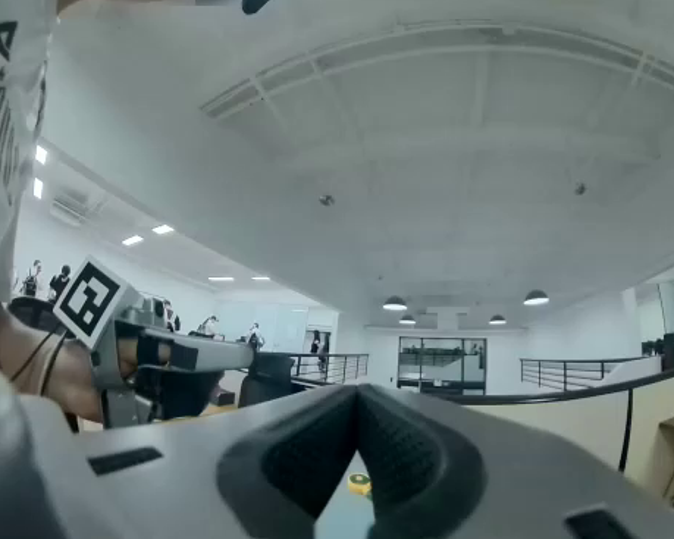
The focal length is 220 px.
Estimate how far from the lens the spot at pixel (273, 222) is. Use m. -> around 3.34 meters
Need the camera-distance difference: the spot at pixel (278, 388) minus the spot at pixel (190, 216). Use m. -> around -1.13 meters
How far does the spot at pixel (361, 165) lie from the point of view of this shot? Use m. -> around 2.96 meters
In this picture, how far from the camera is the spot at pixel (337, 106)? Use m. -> around 2.13 meters
